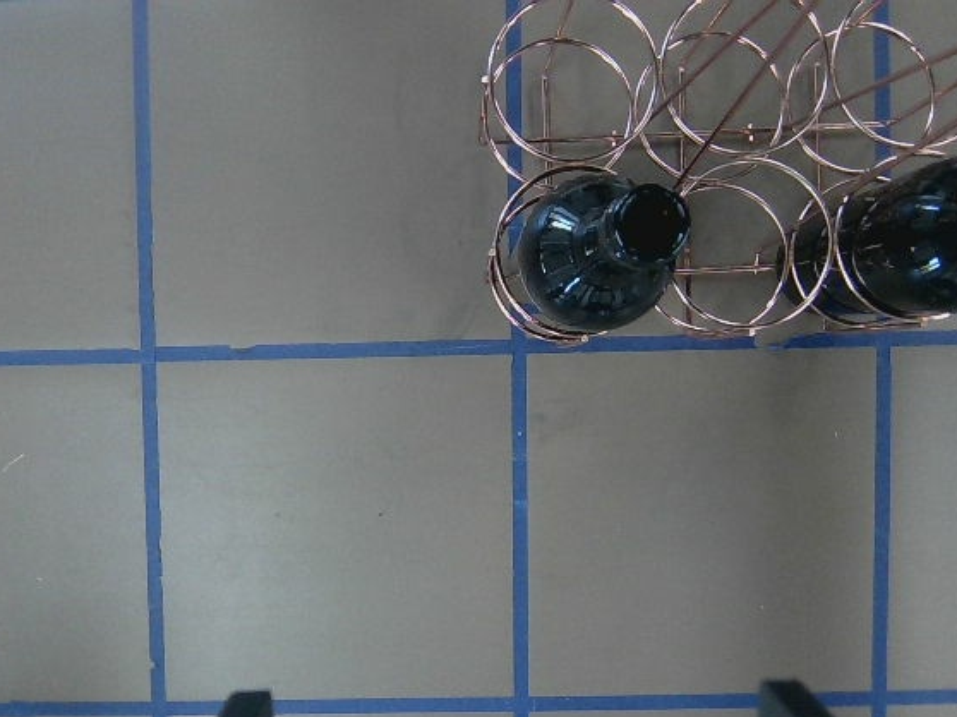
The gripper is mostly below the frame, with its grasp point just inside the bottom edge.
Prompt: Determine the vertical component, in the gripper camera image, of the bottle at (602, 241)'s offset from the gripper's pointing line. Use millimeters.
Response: Up by 107 millimeters

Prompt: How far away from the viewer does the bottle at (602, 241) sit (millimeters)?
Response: 279 millimeters

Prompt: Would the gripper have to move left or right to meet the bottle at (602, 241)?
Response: Right

